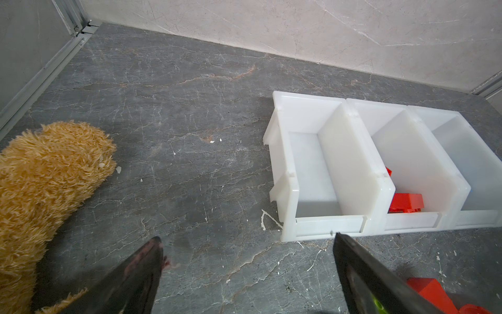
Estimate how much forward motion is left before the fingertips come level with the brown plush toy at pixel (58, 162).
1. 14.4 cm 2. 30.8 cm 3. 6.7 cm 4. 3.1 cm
3. 6.7 cm
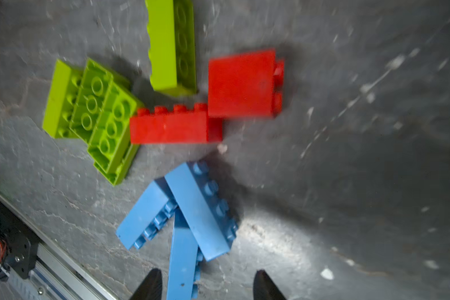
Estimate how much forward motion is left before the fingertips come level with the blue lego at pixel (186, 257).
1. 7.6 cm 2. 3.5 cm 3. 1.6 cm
2. 3.5 cm
